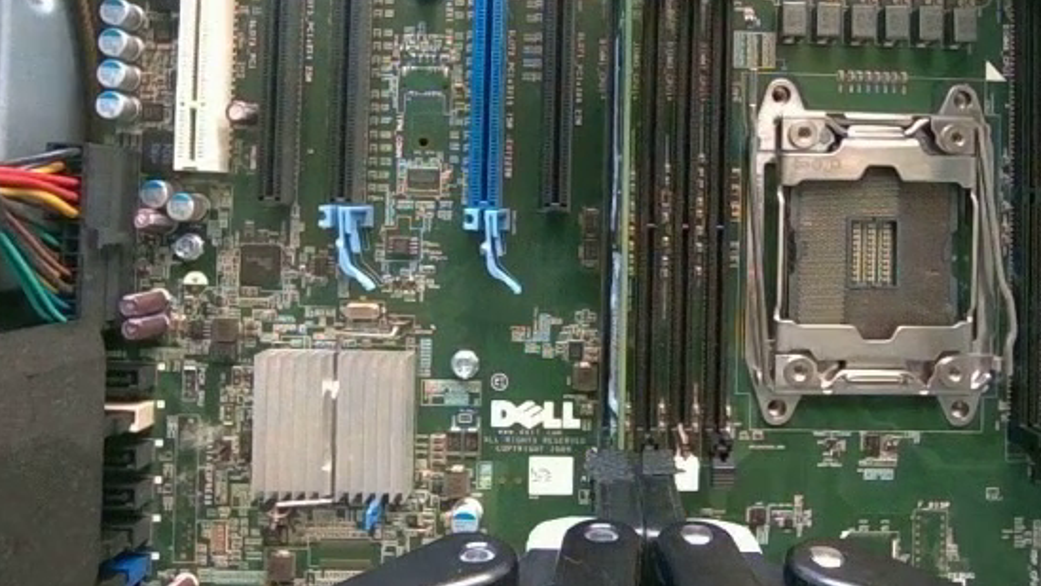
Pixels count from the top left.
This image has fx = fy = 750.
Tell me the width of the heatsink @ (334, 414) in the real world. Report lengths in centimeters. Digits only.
4.4

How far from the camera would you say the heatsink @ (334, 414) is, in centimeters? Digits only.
21.4

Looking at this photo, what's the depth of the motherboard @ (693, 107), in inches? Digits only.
8.9

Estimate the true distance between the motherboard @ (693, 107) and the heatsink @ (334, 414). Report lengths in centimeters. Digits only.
13.8

